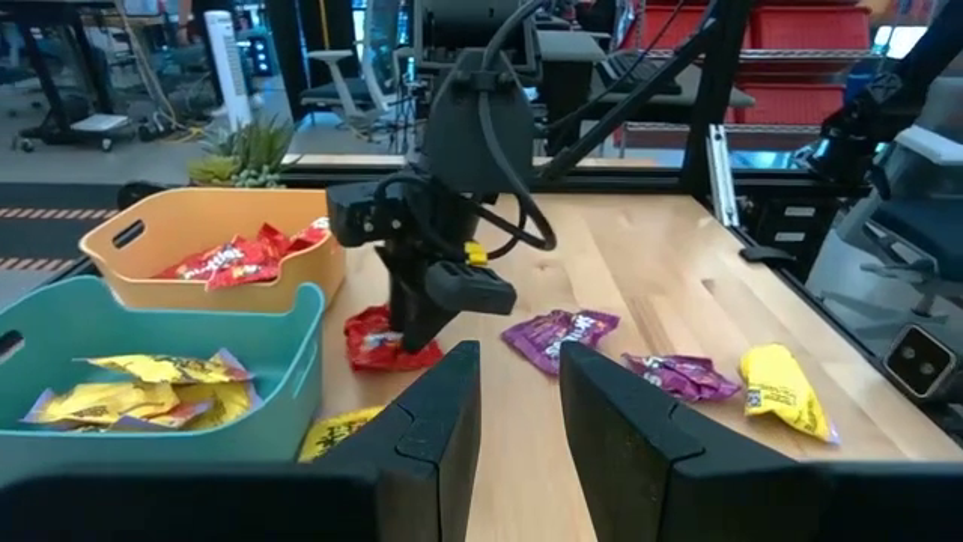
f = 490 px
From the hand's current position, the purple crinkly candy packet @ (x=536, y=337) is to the right.
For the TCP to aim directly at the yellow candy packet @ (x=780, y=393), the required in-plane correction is 19.7 centimeters to the right and 13.9 centimeters down.
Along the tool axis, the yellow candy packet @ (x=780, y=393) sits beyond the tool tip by 19.7 centimeters.
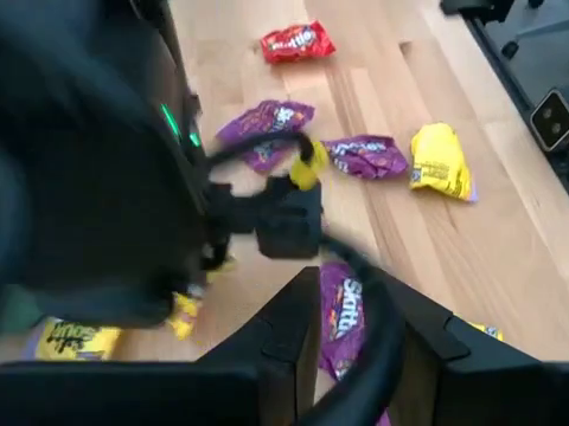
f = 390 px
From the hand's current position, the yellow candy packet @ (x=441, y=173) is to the right.
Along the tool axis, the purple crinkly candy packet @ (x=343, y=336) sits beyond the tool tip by 13.9 centimeters.
